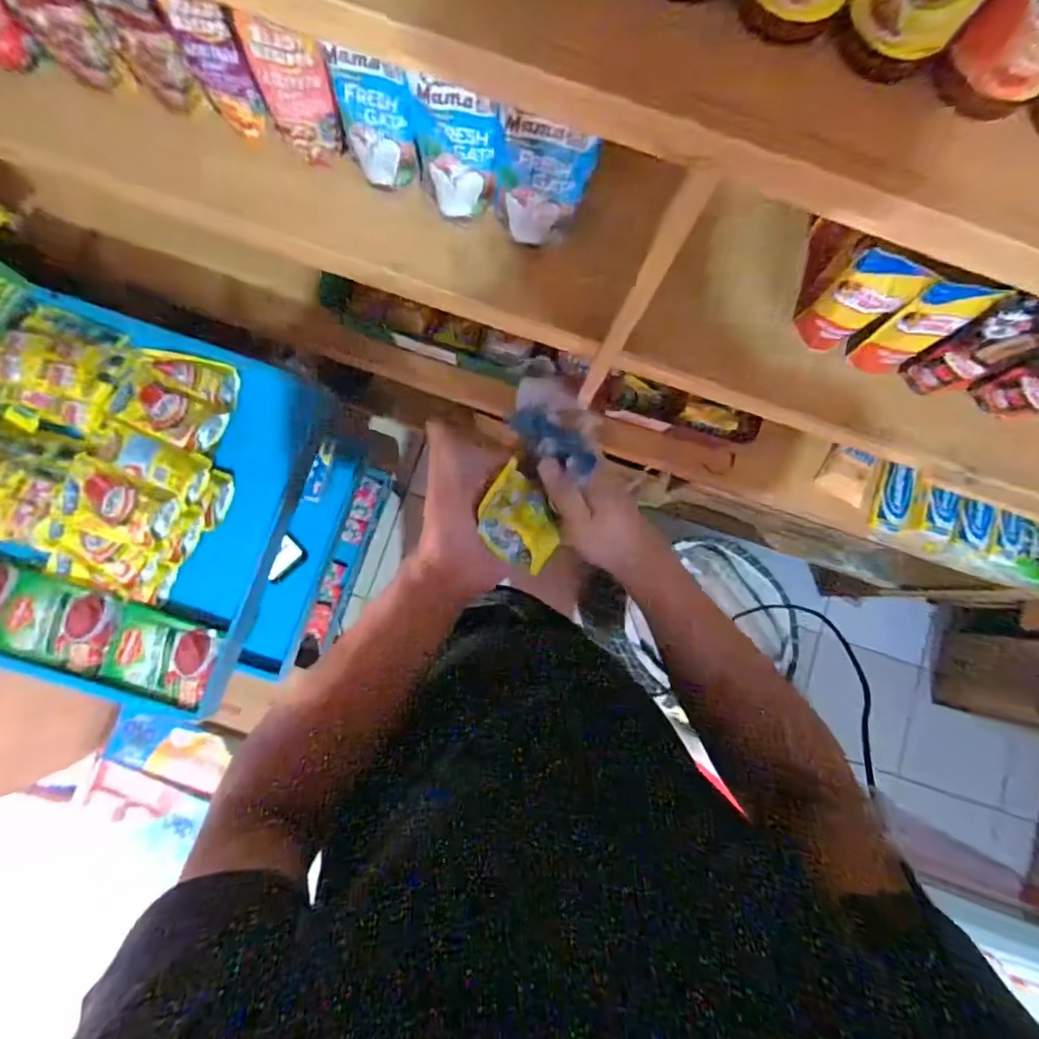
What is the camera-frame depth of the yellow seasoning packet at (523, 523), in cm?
44.8
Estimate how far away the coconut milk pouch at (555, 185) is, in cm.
53.6
